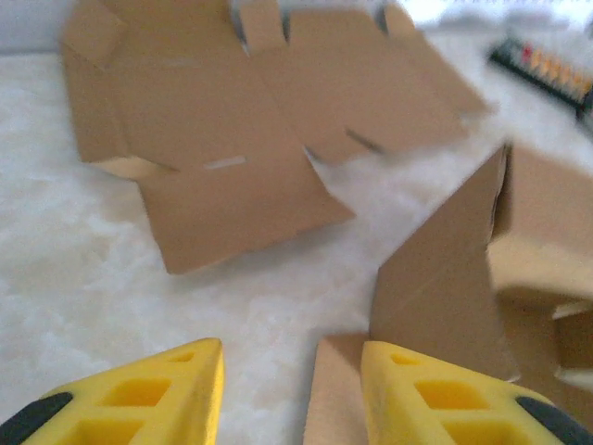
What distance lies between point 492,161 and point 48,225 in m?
0.288

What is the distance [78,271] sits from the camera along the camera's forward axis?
0.251 meters

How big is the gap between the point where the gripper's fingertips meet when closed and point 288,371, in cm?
15.9

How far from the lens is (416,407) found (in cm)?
6.1

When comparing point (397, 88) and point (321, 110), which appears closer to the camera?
point (321, 110)

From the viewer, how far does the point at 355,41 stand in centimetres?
45.4

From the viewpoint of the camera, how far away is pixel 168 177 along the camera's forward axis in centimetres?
30.4

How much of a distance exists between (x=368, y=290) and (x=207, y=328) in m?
0.123

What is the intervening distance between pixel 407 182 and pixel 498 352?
0.237 meters

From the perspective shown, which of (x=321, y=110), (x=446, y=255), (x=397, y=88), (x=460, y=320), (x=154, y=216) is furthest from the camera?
(x=397, y=88)

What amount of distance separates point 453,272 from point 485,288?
2.4 centimetres

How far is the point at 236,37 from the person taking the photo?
1.366 feet

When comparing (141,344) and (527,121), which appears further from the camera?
(527,121)

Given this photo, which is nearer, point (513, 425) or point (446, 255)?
point (513, 425)

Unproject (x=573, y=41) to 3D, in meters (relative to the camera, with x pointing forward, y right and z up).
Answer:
(0.582, 0.456, 0.297)

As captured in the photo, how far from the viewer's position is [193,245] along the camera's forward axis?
10.77 inches

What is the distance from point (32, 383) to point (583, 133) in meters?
0.601

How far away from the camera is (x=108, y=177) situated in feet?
0.971

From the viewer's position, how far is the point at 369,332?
0.865 feet

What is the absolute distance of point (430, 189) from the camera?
0.351 m

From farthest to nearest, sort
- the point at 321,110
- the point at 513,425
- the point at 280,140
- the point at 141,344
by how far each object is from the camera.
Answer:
the point at 321,110, the point at 280,140, the point at 141,344, the point at 513,425

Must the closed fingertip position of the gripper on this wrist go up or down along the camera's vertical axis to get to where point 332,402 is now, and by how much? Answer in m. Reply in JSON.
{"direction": "down", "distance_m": 0.080}

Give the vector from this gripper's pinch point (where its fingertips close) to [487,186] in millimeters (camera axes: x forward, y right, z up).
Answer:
(66, 86, 51)

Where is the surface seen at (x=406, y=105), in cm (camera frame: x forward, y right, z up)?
(41.0, 13.1, 13.6)

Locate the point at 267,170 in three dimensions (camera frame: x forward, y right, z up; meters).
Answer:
(0.326, -0.021, 0.049)

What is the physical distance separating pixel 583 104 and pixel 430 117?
8.67 inches

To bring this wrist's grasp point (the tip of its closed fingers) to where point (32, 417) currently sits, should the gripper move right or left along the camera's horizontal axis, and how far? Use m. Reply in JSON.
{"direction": "left", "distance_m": 0.042}
